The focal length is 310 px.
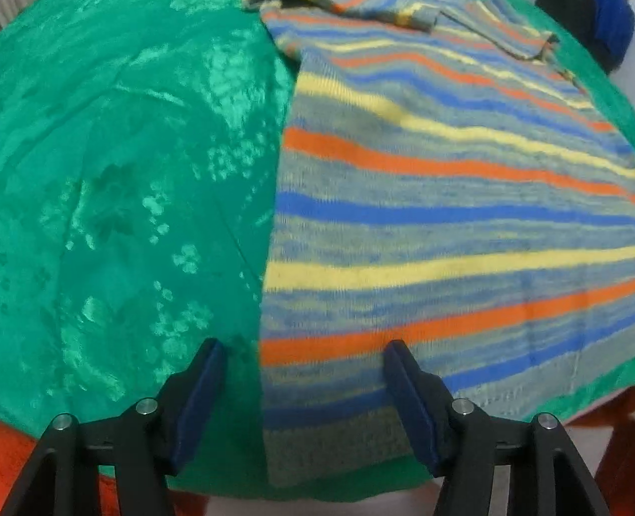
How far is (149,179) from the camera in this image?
0.400 ft

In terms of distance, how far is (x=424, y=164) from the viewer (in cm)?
13.5

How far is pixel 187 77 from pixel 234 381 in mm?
165

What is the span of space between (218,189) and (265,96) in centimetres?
6.1

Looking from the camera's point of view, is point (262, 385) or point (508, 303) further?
point (508, 303)

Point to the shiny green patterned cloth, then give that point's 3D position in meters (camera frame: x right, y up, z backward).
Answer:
(106, 185), at (-0.100, 0.035, -0.118)

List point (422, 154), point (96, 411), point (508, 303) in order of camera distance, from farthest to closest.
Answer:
point (422, 154) > point (508, 303) > point (96, 411)

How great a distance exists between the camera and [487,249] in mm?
121

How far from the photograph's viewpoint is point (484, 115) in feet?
0.514

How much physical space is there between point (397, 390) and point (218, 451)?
2.62 inches

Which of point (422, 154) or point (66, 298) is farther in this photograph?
point (422, 154)

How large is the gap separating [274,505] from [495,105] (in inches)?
9.82

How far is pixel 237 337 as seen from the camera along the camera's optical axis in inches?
4.16

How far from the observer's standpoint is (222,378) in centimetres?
9.7

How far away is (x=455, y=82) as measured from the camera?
0.543 feet

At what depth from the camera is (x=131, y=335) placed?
0.326ft

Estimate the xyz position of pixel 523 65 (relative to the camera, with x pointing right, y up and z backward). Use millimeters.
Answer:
(207, 192, -209)

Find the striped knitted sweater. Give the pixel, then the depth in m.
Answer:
(456,195), 0.130 m

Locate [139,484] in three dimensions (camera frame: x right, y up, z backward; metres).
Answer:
(-0.036, -0.046, -0.042)
